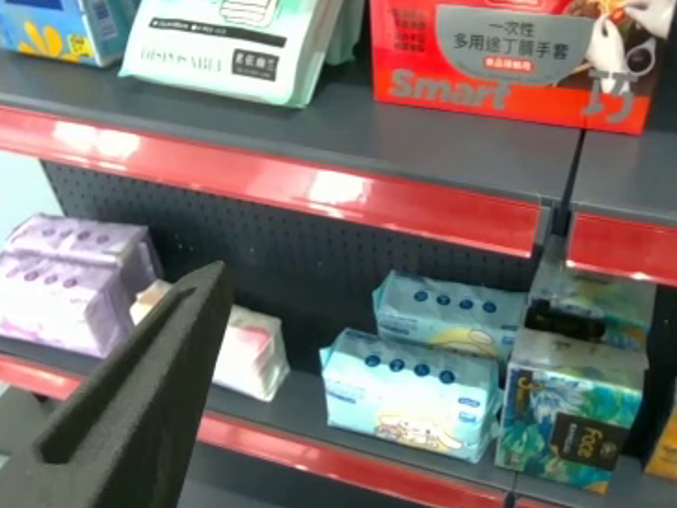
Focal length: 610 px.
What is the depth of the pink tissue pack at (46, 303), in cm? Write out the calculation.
True span: about 11.4 cm
Edge pixels: (40, 344), (53, 259)
Apparent span = sqrt((53 - 40)^2 + (344 - 259)^2) = 86 px
Depth = focal length * true span / apparent span = 610 * 11.4 / 86 = 80.9 cm
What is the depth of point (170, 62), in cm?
52.6
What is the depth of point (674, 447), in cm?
69.0
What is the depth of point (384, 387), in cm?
70.2
